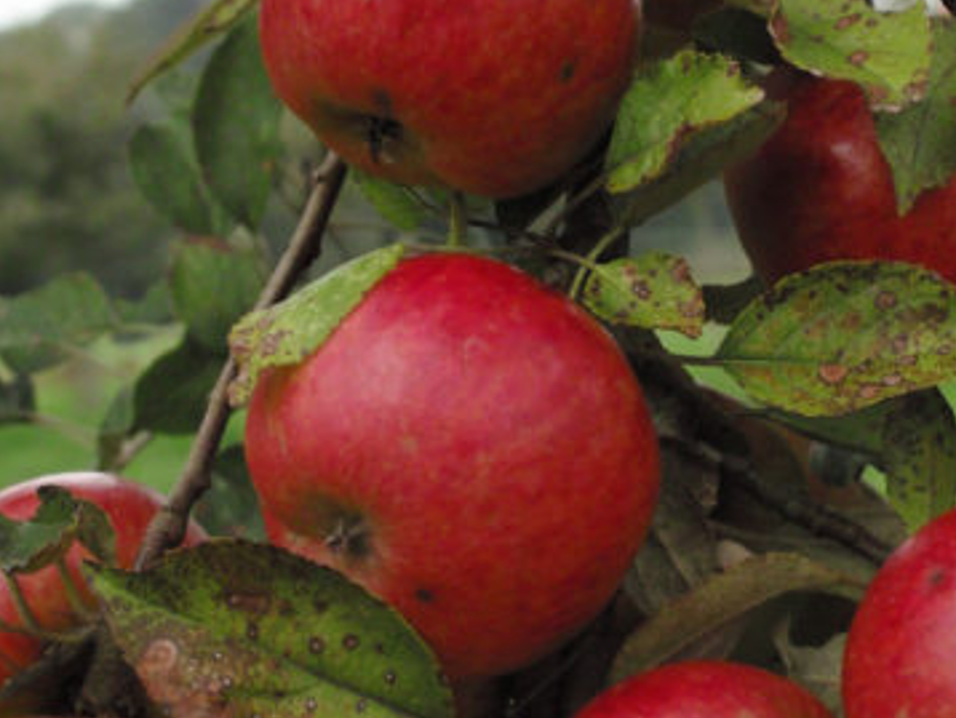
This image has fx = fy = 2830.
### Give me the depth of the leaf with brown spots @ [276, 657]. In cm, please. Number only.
54.4

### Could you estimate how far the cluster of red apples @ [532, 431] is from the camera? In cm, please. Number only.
53.8

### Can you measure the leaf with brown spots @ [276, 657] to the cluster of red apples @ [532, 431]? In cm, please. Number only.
6.7

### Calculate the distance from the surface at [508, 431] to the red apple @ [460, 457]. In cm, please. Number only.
1.0

